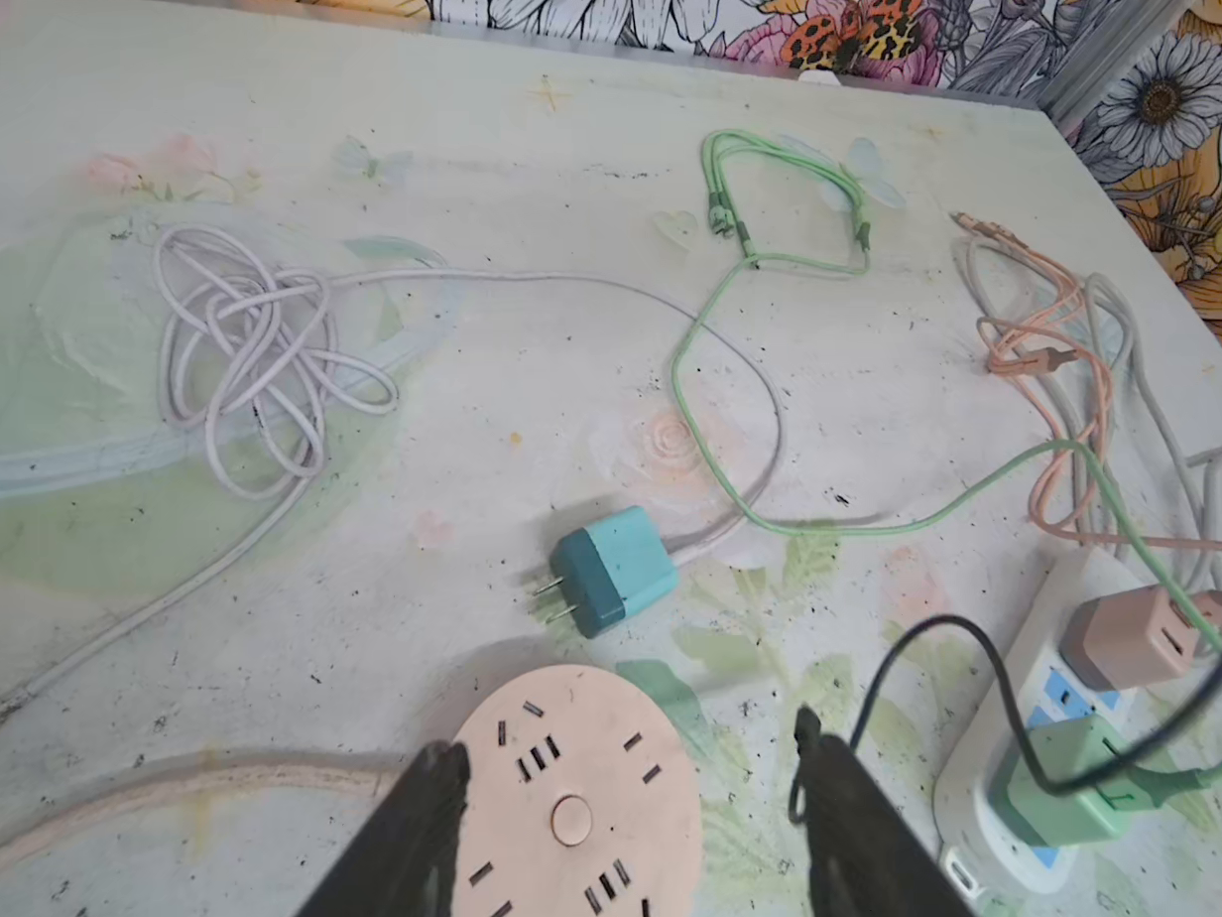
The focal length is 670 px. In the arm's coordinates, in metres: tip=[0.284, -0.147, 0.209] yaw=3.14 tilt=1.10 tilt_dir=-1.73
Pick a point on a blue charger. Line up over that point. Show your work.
Blue charger: pixel (613, 570)
Where the gripper would land: (482, 852)
Error right in the image ≈ 0.045 m
Error up in the image ≈ 0.097 m
Image right, in the arm's axes = (cos(yaw), sin(yaw)) = (cos(3.14), sin(3.14)) = (-1.000, 0.002)
Image up, in the arm's axes = (-sin(yaw), cos(yaw)) = (-0.002, -1.000)
Move = error right × image right + error up × image up = 0.045 × (-1.000, 0.002) + 0.097 × (-0.002, -1.000) = (-0.045, -0.097) m
Target = tip + move = (0.284, -0.147) + (-0.045, -0.097) = (0.239, -0.244) m
Distance to move = √((-0.045)² + (-0.097)²) = 0.107 m
Lined up already (within 0.02 m)? 0.107 ≥ 0.02, so no
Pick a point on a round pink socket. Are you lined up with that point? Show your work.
Round pink socket: pixel (577, 836)
Where the gripper would land: (482, 852)
Error right in the image ≈ 0.033 m
Error up in the image ≈ 0.004 m
Image right, in the arm's axes = (cos(yaw), sin(yaw)) = (cos(3.14), sin(3.14)) = (-1.000, 0.002)
Image up, in the arm's axes = (-sin(yaw), cos(yaw)) = (-0.002, -1.000)
Move = error right × image right + error up × image up = 0.033 × (-1.000, 0.002) + 0.004 × (-0.002, -1.000) = (-0.033, -0.004) m
Target = tip + move = (0.284, -0.147) + (-0.033, -0.004) = (0.251, -0.151) m
Distance to move = √((-0.033)² + (-0.004)²) = 0.033 m
Lined up (within 0.02 m)? 0.033 ≥ 0.02, so no
